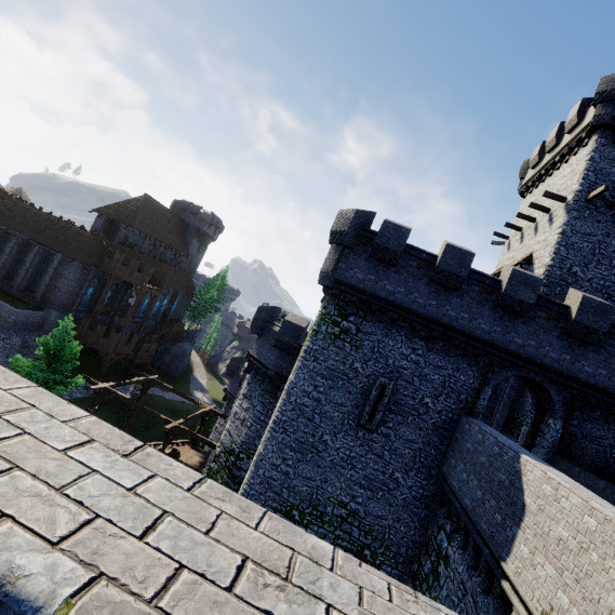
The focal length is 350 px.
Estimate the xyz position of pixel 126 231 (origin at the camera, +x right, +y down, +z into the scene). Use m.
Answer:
(-24.49, -10.35, 47.55)

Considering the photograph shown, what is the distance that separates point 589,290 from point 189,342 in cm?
6064

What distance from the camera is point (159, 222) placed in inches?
2113

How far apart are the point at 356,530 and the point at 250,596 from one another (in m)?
17.0

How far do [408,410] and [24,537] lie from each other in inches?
635

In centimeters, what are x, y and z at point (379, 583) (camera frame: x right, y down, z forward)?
(34, 130, 167)

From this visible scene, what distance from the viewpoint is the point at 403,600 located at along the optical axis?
1624 mm

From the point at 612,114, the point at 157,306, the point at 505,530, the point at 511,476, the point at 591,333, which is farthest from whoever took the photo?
the point at 157,306

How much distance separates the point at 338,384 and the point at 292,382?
224 cm

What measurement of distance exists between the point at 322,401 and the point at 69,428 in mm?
15149

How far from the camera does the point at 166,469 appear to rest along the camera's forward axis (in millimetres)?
1840

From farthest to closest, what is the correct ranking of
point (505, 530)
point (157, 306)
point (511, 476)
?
point (157, 306)
point (511, 476)
point (505, 530)

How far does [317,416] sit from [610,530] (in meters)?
11.4

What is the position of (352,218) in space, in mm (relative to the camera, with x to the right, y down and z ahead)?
(2146, -4168, 16001)

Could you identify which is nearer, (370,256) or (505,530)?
(505,530)

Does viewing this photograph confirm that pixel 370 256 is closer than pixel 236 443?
Yes

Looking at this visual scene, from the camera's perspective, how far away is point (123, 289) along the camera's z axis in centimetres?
4575

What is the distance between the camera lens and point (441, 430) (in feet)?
50.9

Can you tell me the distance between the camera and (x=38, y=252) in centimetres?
3853

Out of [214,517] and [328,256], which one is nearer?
[214,517]

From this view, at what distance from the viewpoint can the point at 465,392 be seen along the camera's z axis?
15.5 meters

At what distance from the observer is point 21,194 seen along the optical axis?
74576 mm

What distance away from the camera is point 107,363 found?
126 ft
